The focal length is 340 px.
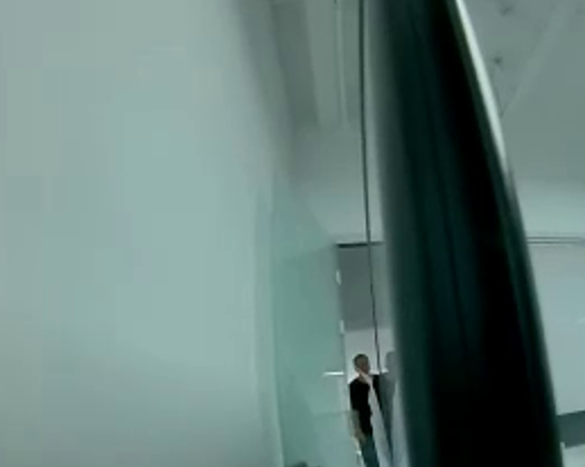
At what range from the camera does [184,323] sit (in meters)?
0.82

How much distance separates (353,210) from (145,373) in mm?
1868

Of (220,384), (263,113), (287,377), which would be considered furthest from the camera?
(263,113)

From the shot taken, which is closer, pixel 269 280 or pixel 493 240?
pixel 493 240

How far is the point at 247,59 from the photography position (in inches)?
62.14

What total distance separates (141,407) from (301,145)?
226.5 cm

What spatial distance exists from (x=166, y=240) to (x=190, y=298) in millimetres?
152

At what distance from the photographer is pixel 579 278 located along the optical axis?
176.4 cm

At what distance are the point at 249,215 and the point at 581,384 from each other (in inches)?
84.72

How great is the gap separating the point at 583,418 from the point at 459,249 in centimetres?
239.3

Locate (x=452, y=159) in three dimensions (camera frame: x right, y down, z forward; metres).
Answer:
(0.032, -0.017, 0.069)

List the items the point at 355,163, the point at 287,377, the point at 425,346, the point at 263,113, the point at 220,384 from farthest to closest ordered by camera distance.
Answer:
1. the point at 355,163
2. the point at 263,113
3. the point at 287,377
4. the point at 220,384
5. the point at 425,346

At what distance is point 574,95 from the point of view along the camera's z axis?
2107mm

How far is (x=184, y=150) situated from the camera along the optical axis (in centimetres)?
97.1

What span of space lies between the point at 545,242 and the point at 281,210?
172.5 centimetres

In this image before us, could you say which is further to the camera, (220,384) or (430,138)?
(220,384)

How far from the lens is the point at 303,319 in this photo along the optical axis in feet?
5.32

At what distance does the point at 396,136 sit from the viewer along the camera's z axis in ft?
0.26

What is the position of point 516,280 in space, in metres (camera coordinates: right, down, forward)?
(0.042, 0.007, 0.056)

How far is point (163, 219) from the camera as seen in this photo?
2.725ft

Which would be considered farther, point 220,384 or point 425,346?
point 220,384

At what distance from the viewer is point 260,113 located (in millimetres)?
1757

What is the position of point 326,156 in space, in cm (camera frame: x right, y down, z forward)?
(22.0, -54.1, 255.5)
